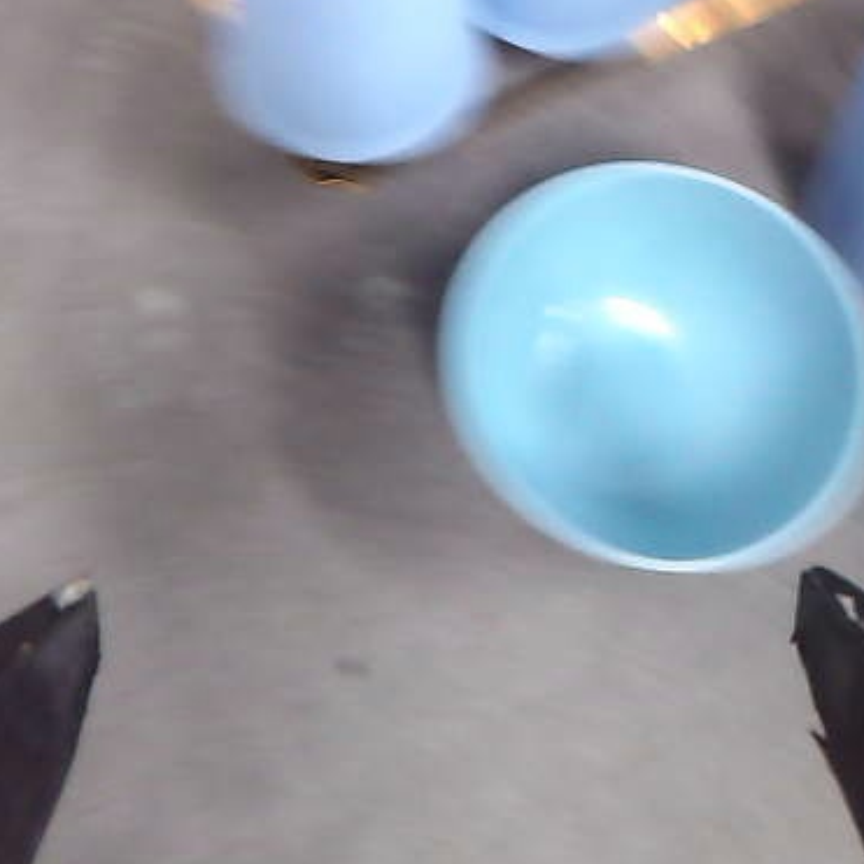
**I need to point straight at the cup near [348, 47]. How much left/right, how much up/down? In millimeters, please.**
30 millimeters to the left and 48 millimeters up should do it.

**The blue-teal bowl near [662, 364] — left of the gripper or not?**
no

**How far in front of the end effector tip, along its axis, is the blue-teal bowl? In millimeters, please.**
About 218 millimeters along the axis.

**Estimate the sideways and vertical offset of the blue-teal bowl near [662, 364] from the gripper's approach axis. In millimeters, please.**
To line the gripper up with the blue-teal bowl near [662, 364] in its own frame, it should move 68 millimeters to the right and 54 millimeters down.

